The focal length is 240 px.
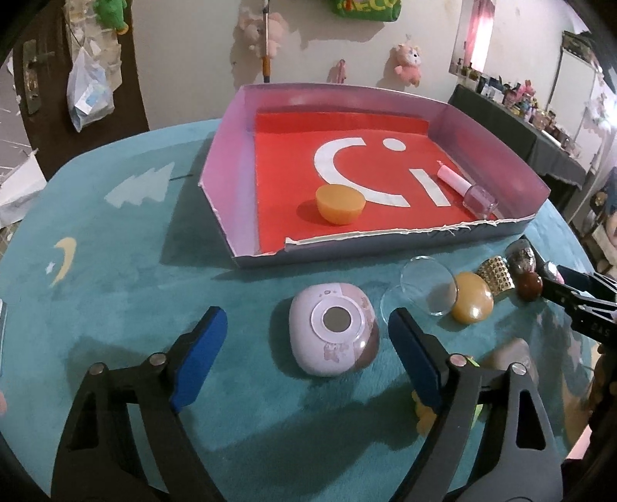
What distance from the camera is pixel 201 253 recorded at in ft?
0.524

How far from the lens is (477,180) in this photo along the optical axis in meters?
0.254

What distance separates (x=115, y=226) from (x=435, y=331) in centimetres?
27.7

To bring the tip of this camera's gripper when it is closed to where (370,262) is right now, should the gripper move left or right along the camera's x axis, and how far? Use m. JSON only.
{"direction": "right", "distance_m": 0.045}

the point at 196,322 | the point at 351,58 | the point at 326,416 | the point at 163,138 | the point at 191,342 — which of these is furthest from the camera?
the point at 351,58

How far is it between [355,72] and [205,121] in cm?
105.8

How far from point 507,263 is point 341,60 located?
1.194m

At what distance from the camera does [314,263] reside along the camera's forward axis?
0.522 ft

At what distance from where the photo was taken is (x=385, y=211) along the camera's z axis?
0.640 ft

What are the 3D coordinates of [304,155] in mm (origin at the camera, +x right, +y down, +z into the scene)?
(-2, -99, 247)

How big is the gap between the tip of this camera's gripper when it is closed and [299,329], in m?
0.021

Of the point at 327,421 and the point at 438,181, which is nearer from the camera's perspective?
the point at 327,421

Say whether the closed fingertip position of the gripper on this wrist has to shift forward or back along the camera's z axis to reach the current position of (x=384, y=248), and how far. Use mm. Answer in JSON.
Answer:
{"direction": "forward", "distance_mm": 20}

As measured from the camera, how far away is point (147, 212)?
0.185 metres

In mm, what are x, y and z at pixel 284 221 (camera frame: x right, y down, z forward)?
(-16, -19, 177)

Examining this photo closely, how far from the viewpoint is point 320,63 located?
3.058 feet

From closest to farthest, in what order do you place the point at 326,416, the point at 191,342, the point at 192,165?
1. the point at 191,342
2. the point at 326,416
3. the point at 192,165

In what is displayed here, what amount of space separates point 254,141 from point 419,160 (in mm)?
205

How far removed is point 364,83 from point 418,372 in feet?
4.465

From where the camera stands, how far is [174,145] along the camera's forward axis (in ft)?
0.885

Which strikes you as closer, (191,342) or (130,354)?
(191,342)

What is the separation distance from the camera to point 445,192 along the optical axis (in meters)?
0.224

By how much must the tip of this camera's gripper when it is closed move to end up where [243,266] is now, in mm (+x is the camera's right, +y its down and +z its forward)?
(-40, -22, 19)

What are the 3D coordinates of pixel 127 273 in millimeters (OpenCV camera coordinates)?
(-136, 21, 143)

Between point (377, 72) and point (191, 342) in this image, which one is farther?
point (377, 72)

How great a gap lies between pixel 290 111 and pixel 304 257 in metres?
0.219

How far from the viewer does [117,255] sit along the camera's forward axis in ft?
0.500
